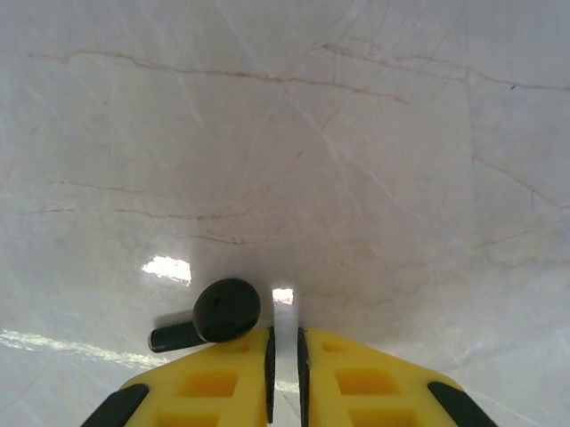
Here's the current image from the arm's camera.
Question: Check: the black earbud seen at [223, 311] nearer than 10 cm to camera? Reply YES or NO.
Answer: YES.

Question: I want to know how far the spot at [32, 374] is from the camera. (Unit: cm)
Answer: Roughly 9.6 cm.

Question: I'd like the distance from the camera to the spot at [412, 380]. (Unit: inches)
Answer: Roughly 2.5 in.

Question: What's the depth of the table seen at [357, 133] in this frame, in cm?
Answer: Roughly 7.3 cm.

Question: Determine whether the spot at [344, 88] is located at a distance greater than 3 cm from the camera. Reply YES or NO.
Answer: YES.

